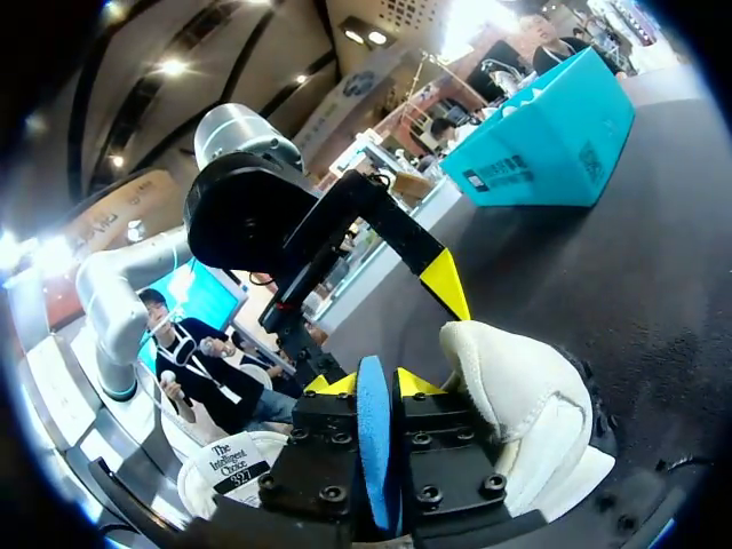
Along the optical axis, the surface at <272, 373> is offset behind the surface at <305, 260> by 1.64 m.
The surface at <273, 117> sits 4.69 m from the camera.
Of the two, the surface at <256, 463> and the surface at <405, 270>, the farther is the surface at <405, 270>.
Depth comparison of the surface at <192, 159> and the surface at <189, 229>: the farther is the surface at <192, 159>.
